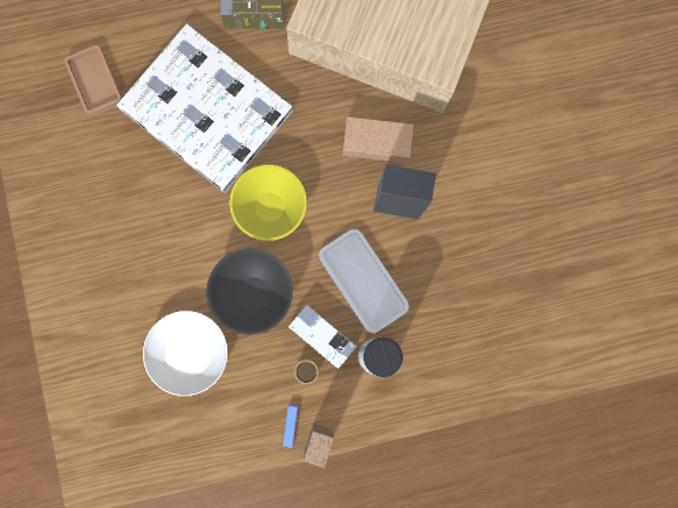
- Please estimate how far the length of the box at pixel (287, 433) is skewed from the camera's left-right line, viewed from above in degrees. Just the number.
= 83
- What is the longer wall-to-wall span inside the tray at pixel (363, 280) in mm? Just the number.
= 138
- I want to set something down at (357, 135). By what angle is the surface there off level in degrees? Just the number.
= 0
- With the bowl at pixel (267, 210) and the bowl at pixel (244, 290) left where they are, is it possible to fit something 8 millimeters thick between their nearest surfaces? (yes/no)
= yes
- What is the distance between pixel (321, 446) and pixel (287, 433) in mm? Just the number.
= 109
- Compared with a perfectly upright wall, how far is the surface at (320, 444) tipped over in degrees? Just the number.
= 90
